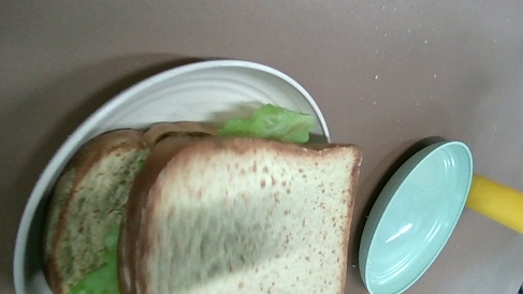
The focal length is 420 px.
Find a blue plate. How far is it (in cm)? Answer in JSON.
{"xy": [418, 207], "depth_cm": 48.9}
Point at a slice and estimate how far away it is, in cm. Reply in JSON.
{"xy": [236, 231], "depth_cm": 19.7}
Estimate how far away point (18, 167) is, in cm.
18.7
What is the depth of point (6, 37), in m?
0.164
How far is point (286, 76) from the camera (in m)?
0.243
